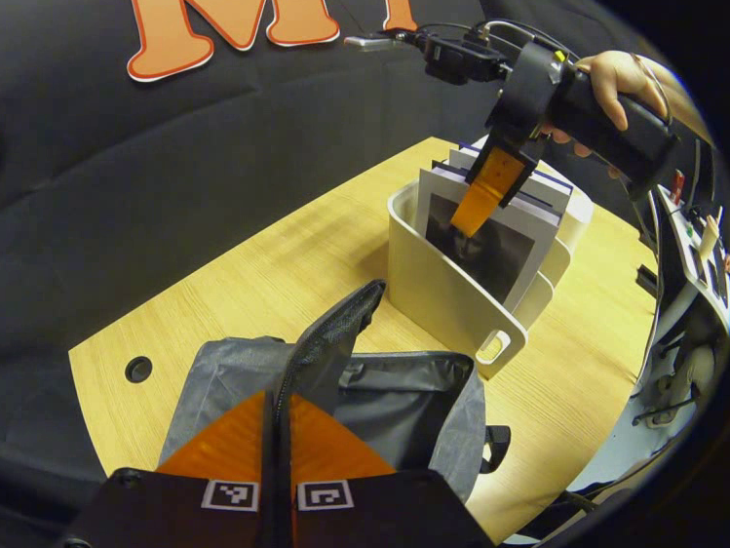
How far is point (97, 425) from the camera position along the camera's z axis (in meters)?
0.302

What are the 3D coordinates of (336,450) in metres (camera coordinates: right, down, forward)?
(-0.005, 0.069, 0.093)

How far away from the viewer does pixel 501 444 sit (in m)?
0.323

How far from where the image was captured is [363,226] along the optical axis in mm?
619

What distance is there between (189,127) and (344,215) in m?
0.372

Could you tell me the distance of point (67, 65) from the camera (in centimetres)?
14.1

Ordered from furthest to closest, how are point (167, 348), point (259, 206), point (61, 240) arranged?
point (259, 206), point (167, 348), point (61, 240)

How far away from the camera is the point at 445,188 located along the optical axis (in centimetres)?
32.7

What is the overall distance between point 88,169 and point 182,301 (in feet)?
1.050

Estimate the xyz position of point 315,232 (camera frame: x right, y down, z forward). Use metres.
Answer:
(-0.097, -0.094, 0.610)

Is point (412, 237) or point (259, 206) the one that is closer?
point (412, 237)

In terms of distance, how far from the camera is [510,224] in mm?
295

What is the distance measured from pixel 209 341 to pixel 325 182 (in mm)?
457

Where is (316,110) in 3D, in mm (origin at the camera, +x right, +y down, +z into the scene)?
(-69, -346, 507)

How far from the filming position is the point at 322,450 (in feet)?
0.301

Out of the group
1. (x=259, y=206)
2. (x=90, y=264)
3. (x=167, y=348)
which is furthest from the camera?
(x=259, y=206)

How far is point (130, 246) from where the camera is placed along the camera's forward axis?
0.378 m

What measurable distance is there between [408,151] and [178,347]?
80.6 cm

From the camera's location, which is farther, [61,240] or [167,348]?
[167,348]

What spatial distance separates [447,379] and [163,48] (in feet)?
1.888

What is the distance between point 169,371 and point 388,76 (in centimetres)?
80.9

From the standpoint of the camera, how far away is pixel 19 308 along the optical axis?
9.91 inches

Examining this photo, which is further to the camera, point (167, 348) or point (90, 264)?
point (167, 348)
